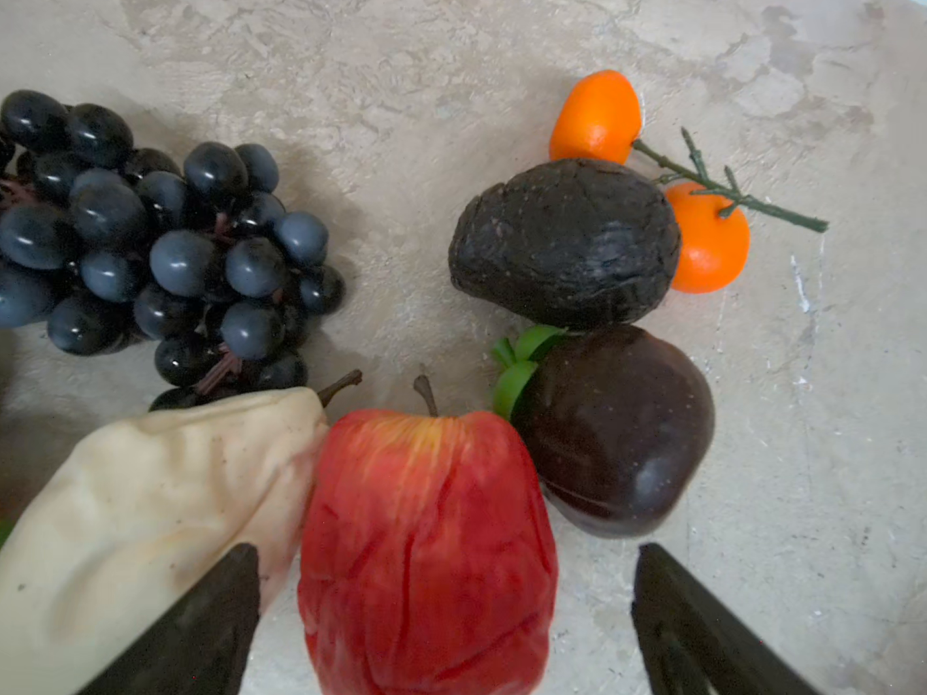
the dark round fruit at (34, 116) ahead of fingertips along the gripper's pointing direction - 9 cm
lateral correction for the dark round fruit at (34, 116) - left
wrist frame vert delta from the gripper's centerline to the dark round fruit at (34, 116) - 8 cm up
